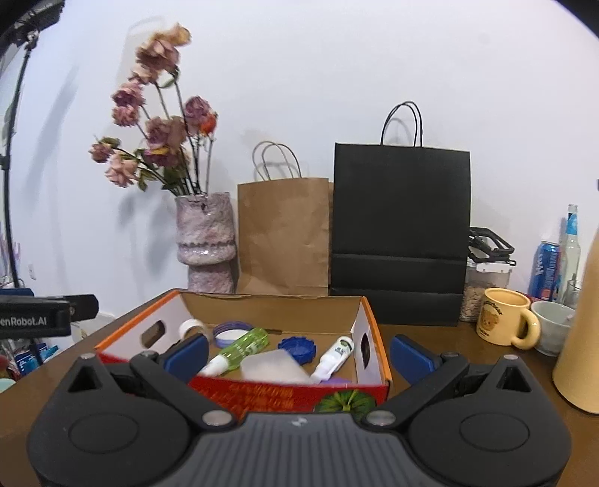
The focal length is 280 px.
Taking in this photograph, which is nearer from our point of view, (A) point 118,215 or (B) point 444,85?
(B) point 444,85

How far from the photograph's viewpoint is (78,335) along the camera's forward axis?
945 mm

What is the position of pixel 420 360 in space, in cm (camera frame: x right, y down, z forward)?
(4.8, 3.7, 10.1)

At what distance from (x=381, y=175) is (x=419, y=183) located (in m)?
0.070

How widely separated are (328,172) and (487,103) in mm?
426

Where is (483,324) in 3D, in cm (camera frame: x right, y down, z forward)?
(32.4, 9.5, 40.9)

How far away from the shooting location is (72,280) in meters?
0.878

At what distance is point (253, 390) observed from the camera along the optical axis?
0.237 metres

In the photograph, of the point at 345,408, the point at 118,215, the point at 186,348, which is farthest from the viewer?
the point at 118,215

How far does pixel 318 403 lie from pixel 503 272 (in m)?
0.433

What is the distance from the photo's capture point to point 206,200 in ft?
1.712

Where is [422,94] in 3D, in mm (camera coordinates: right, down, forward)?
(267, -386, 477)

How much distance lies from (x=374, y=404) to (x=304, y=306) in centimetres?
24.1

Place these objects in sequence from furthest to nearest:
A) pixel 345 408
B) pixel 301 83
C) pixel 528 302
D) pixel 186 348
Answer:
1. pixel 301 83
2. pixel 528 302
3. pixel 345 408
4. pixel 186 348

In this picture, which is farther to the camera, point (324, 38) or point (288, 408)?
point (324, 38)

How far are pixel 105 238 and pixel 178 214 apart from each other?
46.8cm

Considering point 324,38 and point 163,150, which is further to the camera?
point 324,38

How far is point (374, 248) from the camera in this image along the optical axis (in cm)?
48.2

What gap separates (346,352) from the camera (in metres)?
0.363

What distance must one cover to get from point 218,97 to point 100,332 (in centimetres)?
60.2

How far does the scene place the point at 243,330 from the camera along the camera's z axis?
0.465 m

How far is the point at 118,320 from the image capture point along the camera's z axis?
0.493 m

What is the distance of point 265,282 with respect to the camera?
0.591 meters
